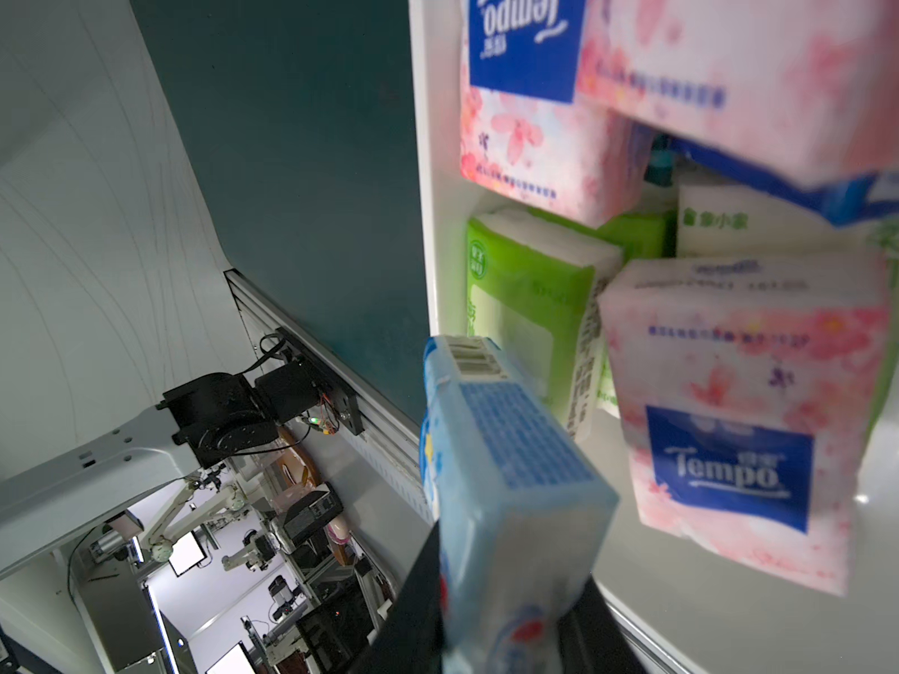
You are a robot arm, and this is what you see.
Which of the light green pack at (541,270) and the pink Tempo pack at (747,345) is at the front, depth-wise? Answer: That's the pink Tempo pack.
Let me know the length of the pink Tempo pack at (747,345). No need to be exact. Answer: Best guess, 3 in.
